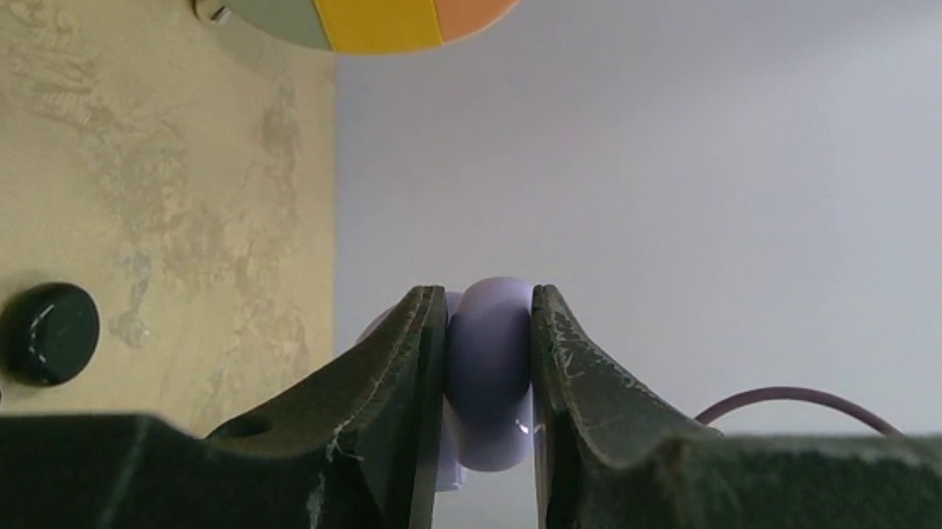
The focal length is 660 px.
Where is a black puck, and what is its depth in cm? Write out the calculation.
Pixel: (46, 334)
Edge pixels: (46, 283), (46, 385)
Apparent size = 385 - 283 = 102 px
Physical size ≈ 4.7 cm
Distance from the camera = focal length × physical size / apparent size = 660 × 4.7 / 102 = 30.4 cm
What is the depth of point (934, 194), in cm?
74.6
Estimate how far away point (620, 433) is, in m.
0.07
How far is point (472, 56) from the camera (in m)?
0.79
